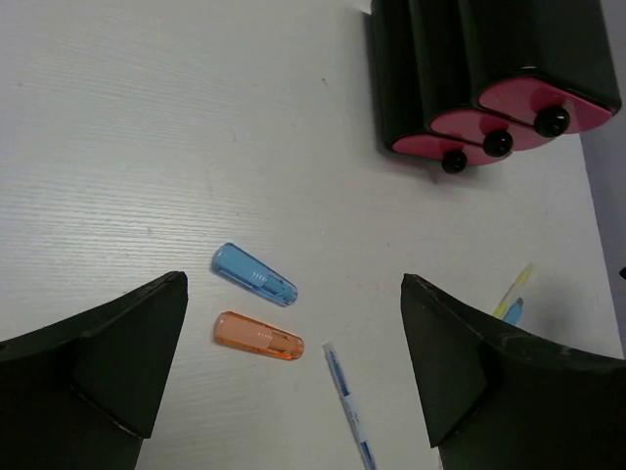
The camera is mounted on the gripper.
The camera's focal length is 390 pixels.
Checking: how far is the blue capsule located at 255,275 from my camera right now?
approx. 343 millimeters
how far is it the grey pen located at 349,401 to the orange capsule located at 259,336
approx. 119 millimeters
How far is the orange capsule located at 259,336 from where the picture was taken?
approx. 336 millimeters
